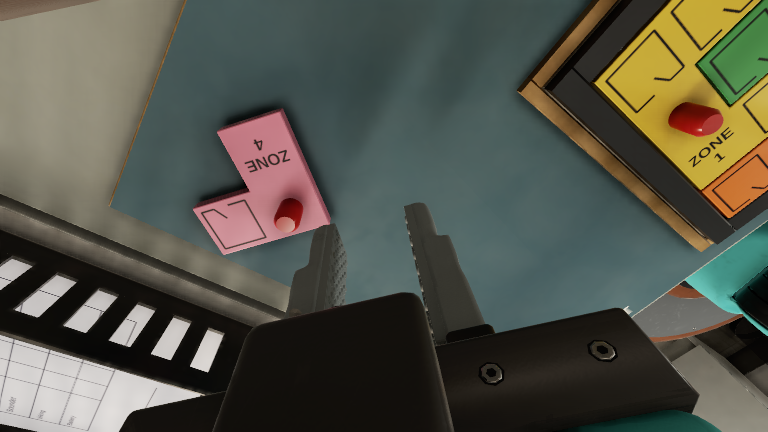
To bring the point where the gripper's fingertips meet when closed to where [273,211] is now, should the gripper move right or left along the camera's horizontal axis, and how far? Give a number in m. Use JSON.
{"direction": "left", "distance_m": 0.061}

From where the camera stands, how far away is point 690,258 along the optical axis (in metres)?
0.251

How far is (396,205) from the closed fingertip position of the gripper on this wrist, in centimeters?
5.6

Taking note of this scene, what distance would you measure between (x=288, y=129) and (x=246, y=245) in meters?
0.080

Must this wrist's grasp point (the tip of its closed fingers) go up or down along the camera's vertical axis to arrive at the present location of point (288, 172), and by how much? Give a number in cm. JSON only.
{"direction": "up", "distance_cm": 3.1}

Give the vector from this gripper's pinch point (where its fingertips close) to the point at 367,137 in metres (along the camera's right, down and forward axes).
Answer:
(-0.005, -0.051, 0.030)

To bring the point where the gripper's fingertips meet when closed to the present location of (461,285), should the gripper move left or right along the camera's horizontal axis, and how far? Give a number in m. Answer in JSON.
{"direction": "right", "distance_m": 0.028}

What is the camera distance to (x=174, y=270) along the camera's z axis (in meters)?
0.247

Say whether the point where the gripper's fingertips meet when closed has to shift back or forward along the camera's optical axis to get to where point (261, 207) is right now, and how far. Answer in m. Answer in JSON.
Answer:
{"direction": "forward", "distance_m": 0.039}

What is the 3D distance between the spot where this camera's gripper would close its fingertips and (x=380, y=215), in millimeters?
57

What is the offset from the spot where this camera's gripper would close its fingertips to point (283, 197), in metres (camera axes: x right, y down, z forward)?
(-0.053, -0.018, 0.036)

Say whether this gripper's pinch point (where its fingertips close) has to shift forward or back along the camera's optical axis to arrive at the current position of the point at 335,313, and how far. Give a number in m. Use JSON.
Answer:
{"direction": "back", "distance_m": 0.102}

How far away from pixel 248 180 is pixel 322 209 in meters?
0.044

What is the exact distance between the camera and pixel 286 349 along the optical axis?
5.3 cm

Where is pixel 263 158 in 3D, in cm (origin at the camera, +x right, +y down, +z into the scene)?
(-6.5, -3.1, 18.3)

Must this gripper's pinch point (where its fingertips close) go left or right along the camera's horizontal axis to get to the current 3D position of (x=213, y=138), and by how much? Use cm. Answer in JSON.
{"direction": "left", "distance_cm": 8.8}

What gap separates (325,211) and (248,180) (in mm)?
46

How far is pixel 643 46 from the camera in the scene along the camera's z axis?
16.1 cm

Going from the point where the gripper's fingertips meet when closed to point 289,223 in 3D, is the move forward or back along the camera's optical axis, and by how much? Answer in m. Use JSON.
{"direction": "forward", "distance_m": 0.025}

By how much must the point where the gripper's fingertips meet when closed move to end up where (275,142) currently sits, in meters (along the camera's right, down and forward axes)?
(-0.053, -0.046, 0.020)
